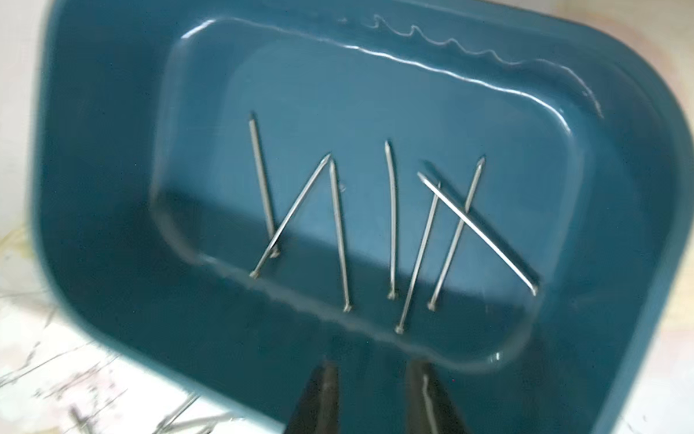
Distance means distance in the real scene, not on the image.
How far apart, point to point, are the point at (259, 275) and the point at (237, 32)?
12.4 centimetres

How far apart, point to point, are the point at (431, 68) and the point at (552, 205)?
8.1 centimetres

How far apart, point to point, are the point at (663, 11) and the point at (678, 143)?
8.4 centimetres

Which has more distance from the camera: the point at (259, 275) or the point at (237, 32)?
the point at (259, 275)

I'm trying to figure out if the point at (678, 143) or the point at (552, 205) is closer to the camera. Which?
the point at (678, 143)

